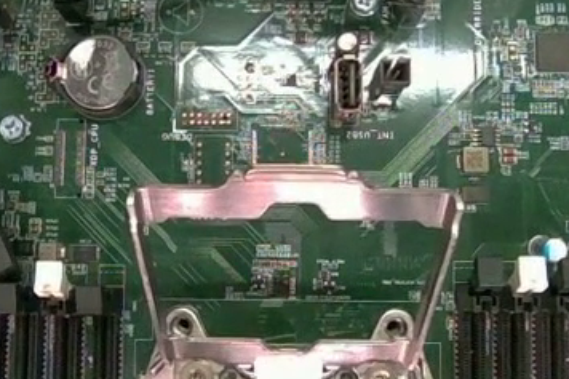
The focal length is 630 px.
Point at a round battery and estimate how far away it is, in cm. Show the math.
Position in the image: (98, 74)
Endpoints: (73, 45), (128, 110)
Span in the image = √((128 − 73)² + (110 − 45)²) = 85 px
Actual span ≈ 2.3 cm
Distance from the camera = focal length × actual span ÷ span in the image = 630 × 2.3 ÷ 85 = 17.0 cm
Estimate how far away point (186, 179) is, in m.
0.17
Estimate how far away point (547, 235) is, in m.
0.17
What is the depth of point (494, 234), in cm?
16.7
